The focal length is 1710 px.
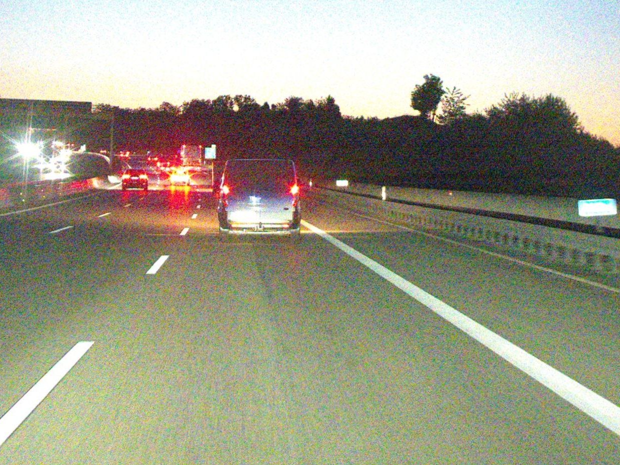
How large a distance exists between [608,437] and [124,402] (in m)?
3.30

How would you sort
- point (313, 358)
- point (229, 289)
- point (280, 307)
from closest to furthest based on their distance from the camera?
point (313, 358) < point (280, 307) < point (229, 289)

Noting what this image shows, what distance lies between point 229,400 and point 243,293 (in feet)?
36.1

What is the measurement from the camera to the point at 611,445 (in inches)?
398

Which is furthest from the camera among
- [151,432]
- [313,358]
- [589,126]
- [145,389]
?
[589,126]

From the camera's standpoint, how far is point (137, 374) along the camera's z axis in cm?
1332

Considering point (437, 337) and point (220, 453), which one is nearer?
point (220, 453)

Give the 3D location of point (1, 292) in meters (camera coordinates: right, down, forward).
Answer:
(-3.95, 0.76, 21.90)

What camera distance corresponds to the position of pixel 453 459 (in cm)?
950

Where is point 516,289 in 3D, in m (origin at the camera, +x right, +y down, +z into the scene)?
(2.90, 0.80, 24.16)

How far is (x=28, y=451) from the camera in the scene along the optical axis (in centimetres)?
956

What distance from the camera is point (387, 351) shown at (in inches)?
602

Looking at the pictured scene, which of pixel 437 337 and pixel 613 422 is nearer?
pixel 613 422

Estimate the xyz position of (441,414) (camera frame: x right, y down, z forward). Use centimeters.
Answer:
(86, 119, 1129)

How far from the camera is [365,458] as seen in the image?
31.4 ft

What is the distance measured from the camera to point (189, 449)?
9.74m

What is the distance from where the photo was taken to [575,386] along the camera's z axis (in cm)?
1297

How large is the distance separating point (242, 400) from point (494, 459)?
2837 millimetres

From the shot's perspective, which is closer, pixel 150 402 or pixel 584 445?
pixel 584 445

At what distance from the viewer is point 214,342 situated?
1611cm

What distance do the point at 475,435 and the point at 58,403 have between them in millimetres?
2983

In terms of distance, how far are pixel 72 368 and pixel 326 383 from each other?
2.14 m

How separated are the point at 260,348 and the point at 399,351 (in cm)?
130
